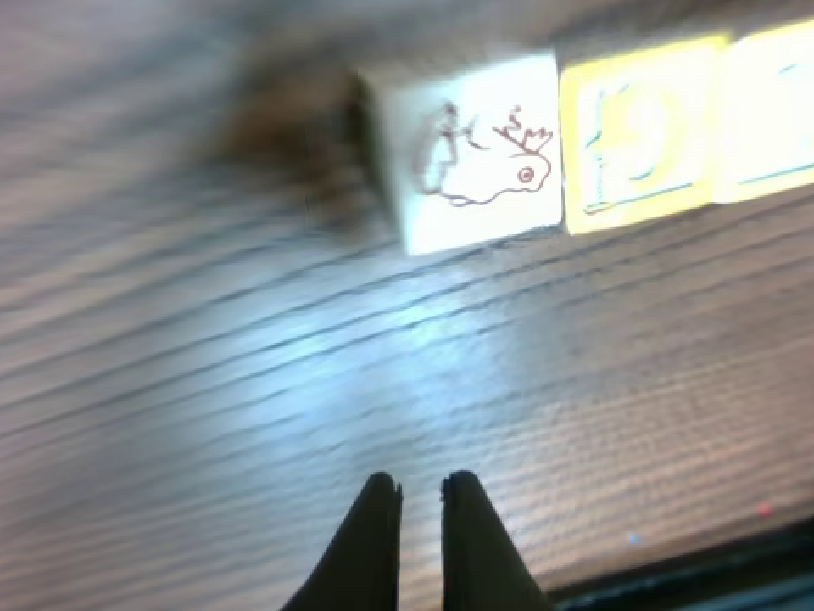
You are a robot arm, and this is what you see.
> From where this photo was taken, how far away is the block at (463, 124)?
9.3 cm
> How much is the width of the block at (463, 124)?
3.2 cm
